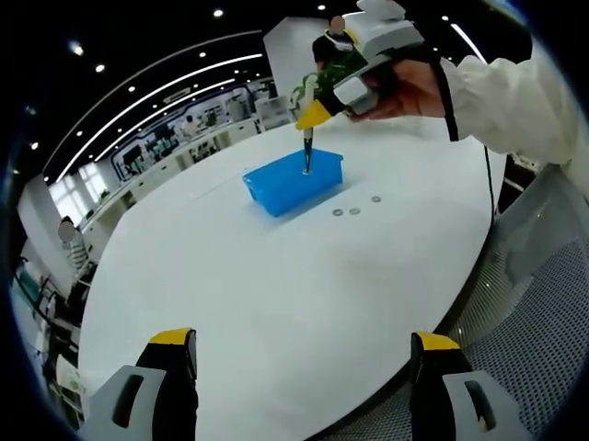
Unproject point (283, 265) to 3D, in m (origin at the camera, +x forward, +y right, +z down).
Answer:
(0.238, -0.026, 0.036)

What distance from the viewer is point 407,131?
56.4cm

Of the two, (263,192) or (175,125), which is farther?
(175,125)

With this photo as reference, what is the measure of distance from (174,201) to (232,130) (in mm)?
2148

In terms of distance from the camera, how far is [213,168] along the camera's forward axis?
67.4cm

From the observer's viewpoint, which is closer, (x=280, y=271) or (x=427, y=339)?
(x=427, y=339)

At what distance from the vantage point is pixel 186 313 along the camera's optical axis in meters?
0.21

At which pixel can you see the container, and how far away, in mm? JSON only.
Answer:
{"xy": [277, 188], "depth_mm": 293}

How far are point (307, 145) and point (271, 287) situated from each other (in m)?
0.18

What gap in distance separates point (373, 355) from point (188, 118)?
212.85 inches

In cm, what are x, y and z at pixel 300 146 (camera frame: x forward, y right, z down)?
(60.3, -1.6, -30.4)

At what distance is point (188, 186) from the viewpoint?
0.59m

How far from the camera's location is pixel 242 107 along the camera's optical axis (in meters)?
2.43

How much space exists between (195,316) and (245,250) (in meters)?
0.12

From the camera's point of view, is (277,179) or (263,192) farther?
(277,179)

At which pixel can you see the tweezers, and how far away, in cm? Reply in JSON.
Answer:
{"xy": [307, 152], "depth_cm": 22.7}

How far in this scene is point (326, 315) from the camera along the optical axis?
179mm

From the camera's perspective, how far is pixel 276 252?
0.26 meters

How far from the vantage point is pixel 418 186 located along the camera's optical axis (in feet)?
1.00
